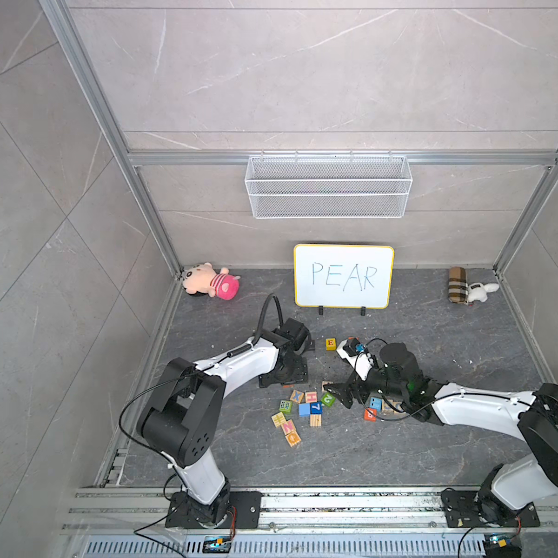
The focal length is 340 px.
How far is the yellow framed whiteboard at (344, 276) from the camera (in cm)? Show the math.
Opposite edges: (344, 243), (344, 308)
True span ≈ 20.4 cm
Apparent span = 308 − 243 = 65 px
Distance from the camera = focal length × true span / apparent span = 340 × 20.4 / 65 = 106.7 cm
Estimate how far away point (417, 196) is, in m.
1.049
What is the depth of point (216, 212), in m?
1.090
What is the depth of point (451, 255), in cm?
124.0
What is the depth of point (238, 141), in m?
0.910
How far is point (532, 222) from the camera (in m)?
1.091
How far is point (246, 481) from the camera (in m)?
0.797
